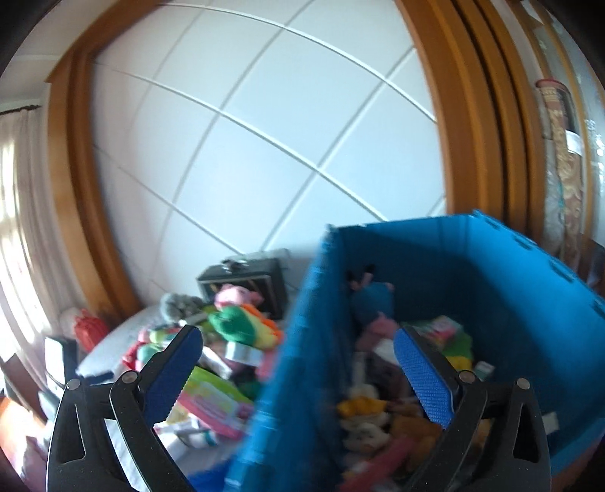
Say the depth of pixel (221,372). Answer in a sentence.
I'd say 0.433 meters.

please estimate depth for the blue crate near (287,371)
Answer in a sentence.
I'd estimate 0.162 meters.

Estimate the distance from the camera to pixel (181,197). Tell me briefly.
Somewhere near 0.762 meters.

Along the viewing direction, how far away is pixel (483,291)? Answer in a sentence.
It's 0.411 meters away.

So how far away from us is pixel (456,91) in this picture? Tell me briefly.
0.454 meters.

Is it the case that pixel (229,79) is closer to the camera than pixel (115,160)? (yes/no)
yes

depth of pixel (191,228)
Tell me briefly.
Maybe 0.801 meters.

